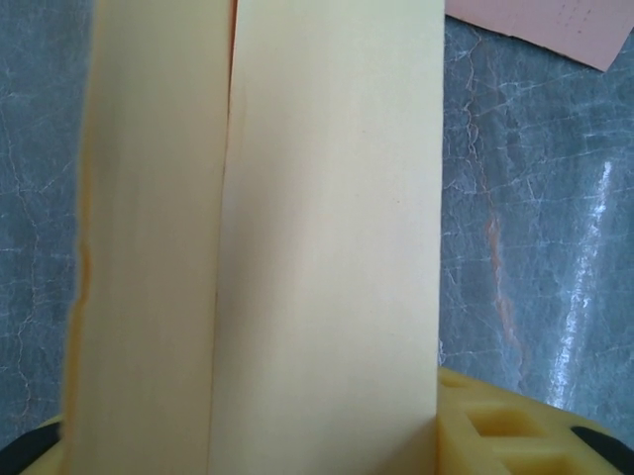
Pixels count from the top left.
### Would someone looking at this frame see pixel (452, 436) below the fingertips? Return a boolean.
true

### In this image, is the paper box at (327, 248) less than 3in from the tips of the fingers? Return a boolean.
true

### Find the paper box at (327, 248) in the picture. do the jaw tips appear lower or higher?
lower

